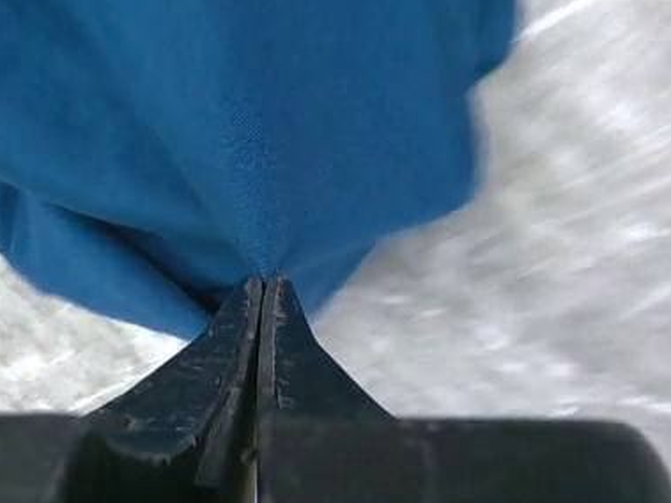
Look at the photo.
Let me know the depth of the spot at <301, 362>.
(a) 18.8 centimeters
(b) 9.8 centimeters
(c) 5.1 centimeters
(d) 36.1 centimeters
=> b
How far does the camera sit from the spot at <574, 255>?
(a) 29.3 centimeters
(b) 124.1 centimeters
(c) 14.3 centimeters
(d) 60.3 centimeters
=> a
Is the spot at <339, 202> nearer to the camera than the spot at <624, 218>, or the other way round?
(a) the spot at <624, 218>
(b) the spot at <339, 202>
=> b
